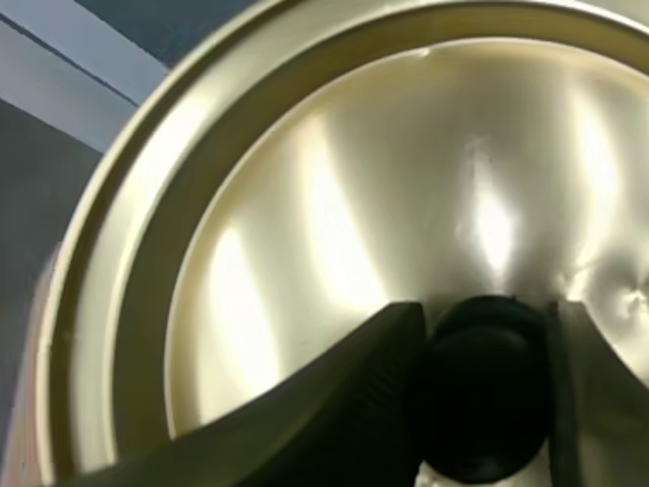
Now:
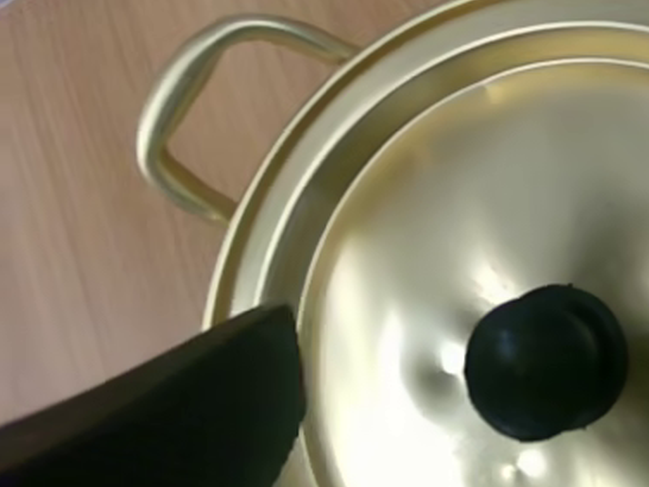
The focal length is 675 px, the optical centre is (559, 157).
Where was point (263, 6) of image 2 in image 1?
hidden
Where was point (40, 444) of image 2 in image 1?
on the gripper
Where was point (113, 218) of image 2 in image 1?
hidden
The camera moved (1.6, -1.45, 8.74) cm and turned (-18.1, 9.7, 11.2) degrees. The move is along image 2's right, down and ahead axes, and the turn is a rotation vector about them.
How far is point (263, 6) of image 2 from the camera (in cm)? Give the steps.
Same point in image 1: hidden, so can't triangulate
Estimated depth ≈ 26.1 cm
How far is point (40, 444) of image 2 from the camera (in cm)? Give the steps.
Same point in image 1: it moves with the camera, so can't triangulate
Estimated depth ≈ 6.4 cm
